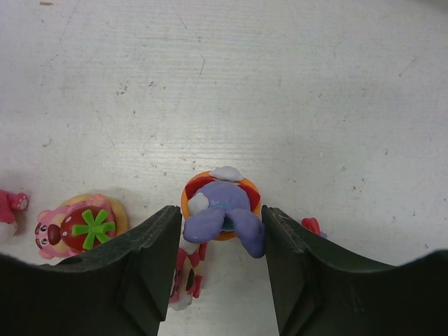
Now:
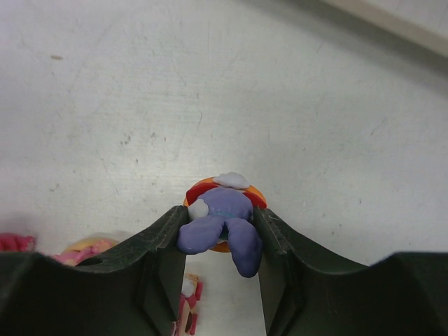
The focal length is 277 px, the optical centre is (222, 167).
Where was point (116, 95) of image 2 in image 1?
[111, 42]
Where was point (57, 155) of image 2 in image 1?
[50, 108]
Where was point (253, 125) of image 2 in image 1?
[262, 70]
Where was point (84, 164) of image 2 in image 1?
[78, 117]
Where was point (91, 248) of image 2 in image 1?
[84, 202]
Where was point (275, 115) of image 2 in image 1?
[287, 57]
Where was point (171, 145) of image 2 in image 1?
[171, 94]
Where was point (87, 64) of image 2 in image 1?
[78, 10]
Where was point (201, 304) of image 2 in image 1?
[205, 265]
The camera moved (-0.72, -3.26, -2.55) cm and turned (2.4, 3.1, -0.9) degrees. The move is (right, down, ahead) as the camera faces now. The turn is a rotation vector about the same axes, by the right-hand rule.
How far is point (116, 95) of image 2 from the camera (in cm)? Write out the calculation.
Match in image 1: (111, 42)
Lens distortion: small
Without the rotation = (111, 42) rotated by (-2.4, -3.1, 0.9) degrees = (97, 51)
Shift in y = 51 − 95 = -44 px
Pixels from centre = 51 − 167 = -116 px
Depth = (focal length × move down − pixels from centre × move ahead) ÷ shift = (277 × (-3.26) − (-116) × (-2.55)) ÷ (-44) = (-903.02 − 295.8) ÷ (-44) = -1198.82 ÷ (-44) = 27.2 cm
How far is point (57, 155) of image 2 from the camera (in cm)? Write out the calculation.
Match in image 1: (50, 108)
Lens distortion: small
Without the rotation = (50, 108) rotated by (-2.4, -3.1, 0.9) degrees = (31, 115)
Shift in y = 115 − 155 = -40 px
Pixels from centre = 115 − 167 = -52 px
Depth = (focal length × move down − pixels from centre × move ahead) ÷ shift = (277 × (-3.26) − (-52) × (-2.55)) ÷ (-40) = (-903.02 − 132.6) ÷ (-40) = -1035.62 ÷ (-40) = 25.9 cm
